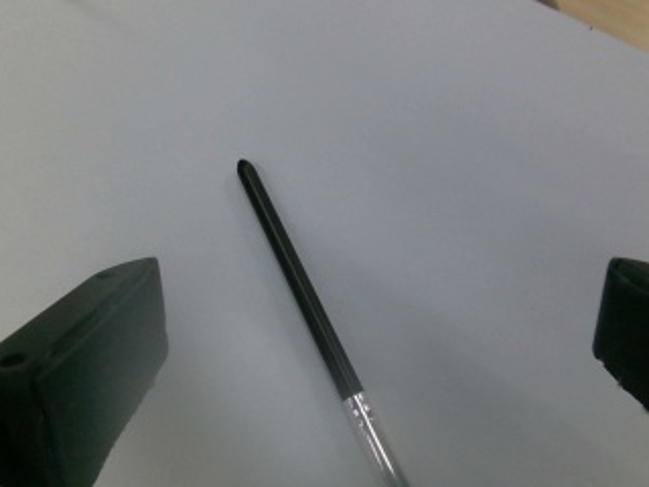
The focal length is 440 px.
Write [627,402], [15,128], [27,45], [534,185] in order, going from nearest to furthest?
[627,402] → [534,185] → [15,128] → [27,45]

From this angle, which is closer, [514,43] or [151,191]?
[151,191]

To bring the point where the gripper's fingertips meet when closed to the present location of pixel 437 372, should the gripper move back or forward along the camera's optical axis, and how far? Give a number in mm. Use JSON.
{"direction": "forward", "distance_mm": 31}

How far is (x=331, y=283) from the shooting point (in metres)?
0.159

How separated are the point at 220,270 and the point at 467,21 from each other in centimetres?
17.3

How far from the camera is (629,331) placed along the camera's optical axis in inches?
2.93

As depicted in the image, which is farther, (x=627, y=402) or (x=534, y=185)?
(x=534, y=185)

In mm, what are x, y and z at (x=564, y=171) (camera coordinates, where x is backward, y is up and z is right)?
(-176, 29, 98)

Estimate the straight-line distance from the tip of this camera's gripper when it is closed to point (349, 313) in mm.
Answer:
45

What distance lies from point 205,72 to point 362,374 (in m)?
0.155

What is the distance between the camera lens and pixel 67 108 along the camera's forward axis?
201 mm

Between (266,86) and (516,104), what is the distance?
113 millimetres

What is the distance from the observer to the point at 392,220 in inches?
6.66

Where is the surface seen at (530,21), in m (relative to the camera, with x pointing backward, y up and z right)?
(-0.216, 0.112, 0.103)

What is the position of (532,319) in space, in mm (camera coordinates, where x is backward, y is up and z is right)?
(-149, -26, 72)

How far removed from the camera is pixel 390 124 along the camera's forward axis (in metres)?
0.190

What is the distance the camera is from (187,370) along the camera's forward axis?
0.147 metres

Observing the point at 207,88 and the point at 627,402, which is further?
the point at 207,88

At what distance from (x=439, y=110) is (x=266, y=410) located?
14.1cm

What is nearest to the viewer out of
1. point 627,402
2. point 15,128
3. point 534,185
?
point 627,402

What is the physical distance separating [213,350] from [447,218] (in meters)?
0.098

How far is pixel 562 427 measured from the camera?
0.134 meters

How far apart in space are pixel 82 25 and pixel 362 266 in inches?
7.60

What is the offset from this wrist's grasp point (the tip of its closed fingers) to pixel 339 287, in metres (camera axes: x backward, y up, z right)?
(-0.046, -0.009, -0.007)

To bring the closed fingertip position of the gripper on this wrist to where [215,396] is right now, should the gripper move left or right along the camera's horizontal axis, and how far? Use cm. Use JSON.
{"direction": "left", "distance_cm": 4.7}

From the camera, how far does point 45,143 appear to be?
0.633 feet

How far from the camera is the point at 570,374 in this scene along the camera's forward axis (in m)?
0.141
